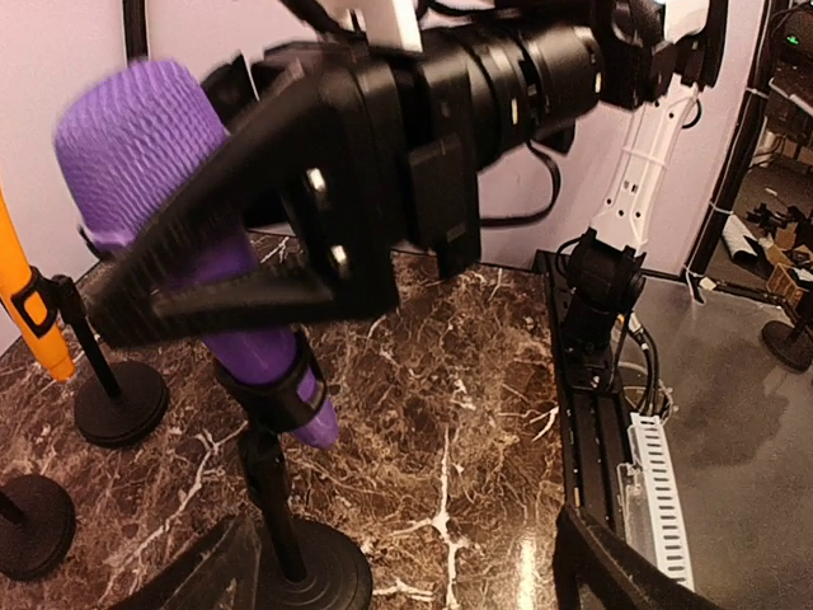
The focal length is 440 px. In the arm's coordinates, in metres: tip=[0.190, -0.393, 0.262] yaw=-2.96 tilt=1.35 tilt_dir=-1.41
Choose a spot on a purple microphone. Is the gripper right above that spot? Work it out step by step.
Purple microphone: at (134, 139)
Where the gripper would land: below the picture
Offset right in the picture ≈ -0.062 m
Offset up in the picture ≈ 0.042 m
Picture right, in the arm's axes = (cos(yaw), sin(yaw)) = (cos(-2.96), sin(-2.96)) = (-0.984, -0.181)
Picture up, in the arm's axes = (-sin(yaw), cos(yaw)) = (0.181, -0.984)
Move = offset right · picture right + offset up · picture up = -0.062 · (-0.984, -0.181) + 0.042 · (0.181, -0.984) = (0.069, -0.030) m
New position = tip + move = (0.190, -0.393) + (0.069, -0.030) = (0.259, -0.423) m
Length of the move = √(0.069² + (-0.030)²) = 0.075 m
Lined up (within 0.02 m)? 0.075 ≥ 0.02, so no
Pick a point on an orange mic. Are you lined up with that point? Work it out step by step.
Orange mic: at (20, 295)
Where the gripper would land: below the picture
Offset right in the picture ≈ -0.277 m
Offset up in the picture ≈ 0.156 m
Picture right, in the arm's axes = (cos(yaw), sin(yaw)) = (cos(-2.96), sin(-2.96)) = (-0.984, -0.181)
Picture up, in the arm's axes = (-sin(yaw), cos(yaw)) = (0.181, -0.984)
Move = offset right · picture right + offset up · picture up = -0.277 · (-0.984, -0.181) + 0.156 · (0.181, -0.984) = (0.301, -0.103) m
New position = tip + move = (0.190, -0.393) + (0.301, -0.103) = (0.491, -0.496) m
Length of the move = √(0.301² + (-0.103)²) = 0.318 m
Lined up (within 0.02 m)? 0.318 ≥ 0.02, so no
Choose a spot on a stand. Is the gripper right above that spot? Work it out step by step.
Stand: at (120, 406)
Where the gripper would land: below the picture
Offset right in the picture ≈ -0.272 m
Offset up in the picture ≈ 0.199 m
Picture right, in the arm's axes = (cos(yaw), sin(yaw)) = (cos(-2.96), sin(-2.96)) = (-0.984, -0.181)
Picture up, in the arm's axes = (-sin(yaw), cos(yaw)) = (0.181, -0.984)
Move = offset right · picture right + offset up · picture up = -0.272 · (-0.984, -0.181) + 0.199 · (0.181, -0.984) = (0.304, -0.147) m
New position = tip + move = (0.190, -0.393) + (0.304, -0.147) = (0.494, -0.540) m
Length of the move = √(0.304² + (-0.147)²) = 0.338 m
Lined up (within 0.02 m)? 0.338 ≥ 0.02, so no
